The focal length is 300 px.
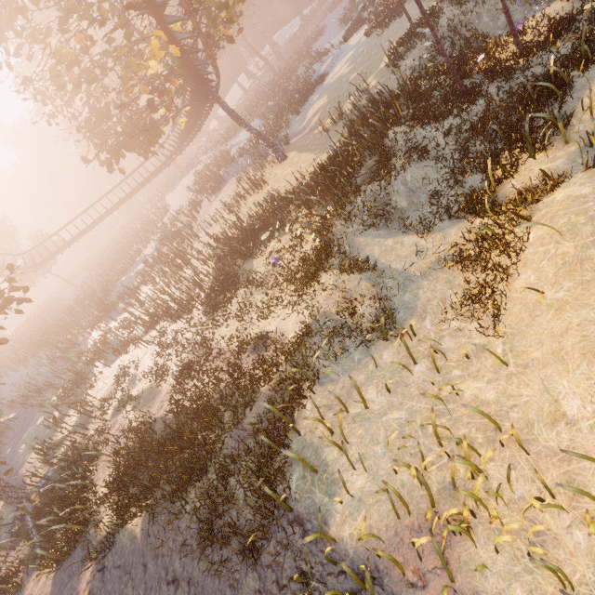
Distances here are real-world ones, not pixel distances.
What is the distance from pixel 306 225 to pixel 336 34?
44794mm

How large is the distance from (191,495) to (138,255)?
29916mm

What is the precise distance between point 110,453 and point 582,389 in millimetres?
15364

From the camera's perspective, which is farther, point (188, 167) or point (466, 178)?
point (188, 167)

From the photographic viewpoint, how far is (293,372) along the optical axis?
909cm

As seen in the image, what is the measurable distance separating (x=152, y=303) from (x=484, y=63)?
2176cm

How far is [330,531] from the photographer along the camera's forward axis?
5789 millimetres

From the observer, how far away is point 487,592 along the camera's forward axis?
4.36 m

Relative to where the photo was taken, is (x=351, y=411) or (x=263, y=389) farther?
(x=263, y=389)

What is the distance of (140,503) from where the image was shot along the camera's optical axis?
947 cm

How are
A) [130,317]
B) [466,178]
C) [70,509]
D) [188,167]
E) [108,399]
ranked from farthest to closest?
[188,167] > [130,317] > [108,399] > [70,509] > [466,178]

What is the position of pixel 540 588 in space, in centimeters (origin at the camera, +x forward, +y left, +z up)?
(416, -340, -407)

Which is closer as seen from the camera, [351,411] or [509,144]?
[351,411]

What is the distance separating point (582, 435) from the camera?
189 inches

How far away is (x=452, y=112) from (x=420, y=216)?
16.4 feet

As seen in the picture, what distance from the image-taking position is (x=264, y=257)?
1546 cm

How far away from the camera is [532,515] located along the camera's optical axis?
4734mm

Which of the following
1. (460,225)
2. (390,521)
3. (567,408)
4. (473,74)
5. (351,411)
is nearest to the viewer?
(567,408)

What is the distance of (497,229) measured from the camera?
7.79 metres

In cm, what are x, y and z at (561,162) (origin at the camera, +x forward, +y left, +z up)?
(776, -688, 353)

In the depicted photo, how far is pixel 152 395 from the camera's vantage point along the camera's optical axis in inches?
524

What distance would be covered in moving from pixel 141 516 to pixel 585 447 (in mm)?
10696

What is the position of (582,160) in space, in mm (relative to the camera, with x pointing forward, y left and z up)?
(7055, -6757, 3252)
